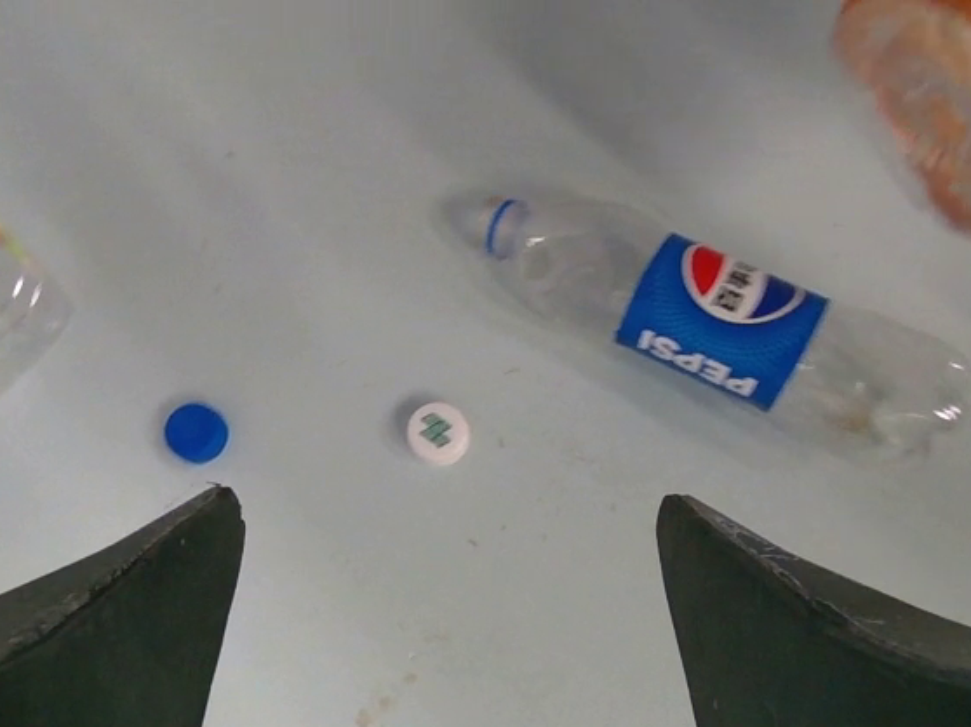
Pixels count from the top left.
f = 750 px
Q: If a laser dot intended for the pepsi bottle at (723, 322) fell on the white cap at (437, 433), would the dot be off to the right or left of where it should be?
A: left
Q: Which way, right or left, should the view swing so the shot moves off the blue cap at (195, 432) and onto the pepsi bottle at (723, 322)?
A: right
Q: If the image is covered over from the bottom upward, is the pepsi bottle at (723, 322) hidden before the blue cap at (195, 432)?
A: no
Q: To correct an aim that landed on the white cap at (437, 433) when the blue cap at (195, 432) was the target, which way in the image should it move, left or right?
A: left
